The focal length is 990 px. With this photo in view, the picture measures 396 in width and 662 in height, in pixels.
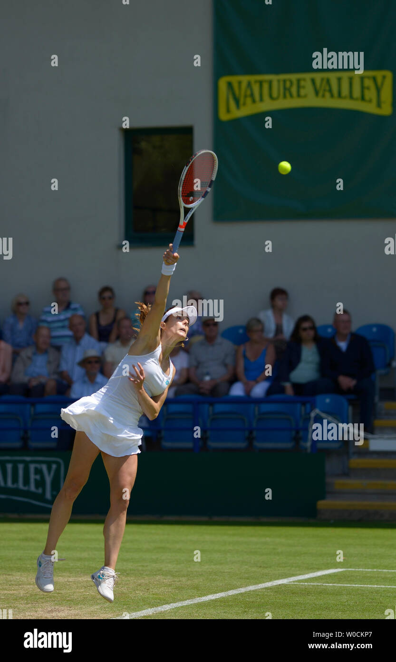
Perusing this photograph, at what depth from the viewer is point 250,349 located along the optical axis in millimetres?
13805

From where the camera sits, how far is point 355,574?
25.9ft

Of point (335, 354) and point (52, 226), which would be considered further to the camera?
point (52, 226)

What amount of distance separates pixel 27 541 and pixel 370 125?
840cm

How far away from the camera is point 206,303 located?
15.6 meters

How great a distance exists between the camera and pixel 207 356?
13906 millimetres

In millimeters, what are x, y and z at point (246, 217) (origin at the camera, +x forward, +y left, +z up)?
(15445, -758, 1772)

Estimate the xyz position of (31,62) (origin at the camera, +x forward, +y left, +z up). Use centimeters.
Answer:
(1642, 277, 446)

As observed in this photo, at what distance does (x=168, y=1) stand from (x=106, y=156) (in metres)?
2.68

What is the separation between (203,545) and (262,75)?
816 cm

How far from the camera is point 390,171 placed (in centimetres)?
1490

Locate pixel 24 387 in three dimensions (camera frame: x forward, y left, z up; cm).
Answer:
(1429, 250, -81)

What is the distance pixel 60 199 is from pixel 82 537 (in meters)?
7.33

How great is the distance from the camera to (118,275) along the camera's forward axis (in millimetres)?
16047

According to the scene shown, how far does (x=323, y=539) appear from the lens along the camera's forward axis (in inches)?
412

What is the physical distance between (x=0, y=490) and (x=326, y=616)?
8.26 m

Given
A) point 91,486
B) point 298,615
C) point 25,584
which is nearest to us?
point 298,615

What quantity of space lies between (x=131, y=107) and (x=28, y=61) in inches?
78.1

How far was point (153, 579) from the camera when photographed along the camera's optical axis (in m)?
7.39

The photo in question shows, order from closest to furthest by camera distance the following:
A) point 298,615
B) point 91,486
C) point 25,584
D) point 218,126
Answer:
point 298,615 < point 25,584 < point 91,486 < point 218,126

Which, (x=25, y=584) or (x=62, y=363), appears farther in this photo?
(x=62, y=363)

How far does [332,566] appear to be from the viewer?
8.36 m
